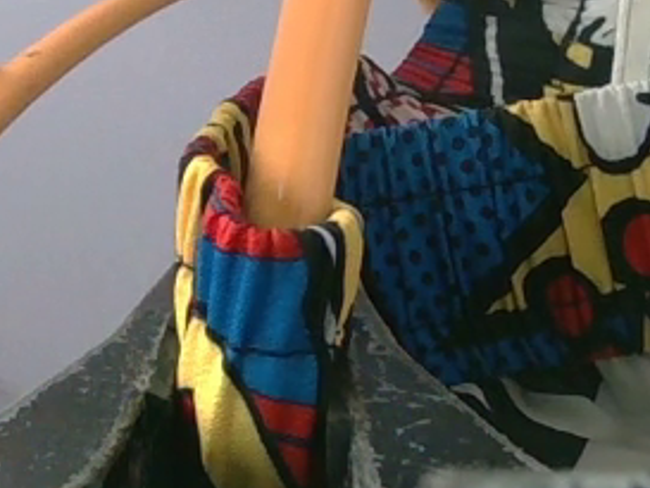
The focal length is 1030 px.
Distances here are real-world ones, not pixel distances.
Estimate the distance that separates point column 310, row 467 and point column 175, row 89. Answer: 46.3 cm.
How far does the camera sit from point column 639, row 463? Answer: 17.7 cm.
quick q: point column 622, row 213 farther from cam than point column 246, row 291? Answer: Yes.
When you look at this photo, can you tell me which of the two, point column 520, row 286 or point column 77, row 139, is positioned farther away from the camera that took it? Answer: Point column 77, row 139.
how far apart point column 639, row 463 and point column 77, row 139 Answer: 44.8 cm.
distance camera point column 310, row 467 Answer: 10.3 cm.
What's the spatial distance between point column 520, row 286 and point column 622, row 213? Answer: 2.1 cm.
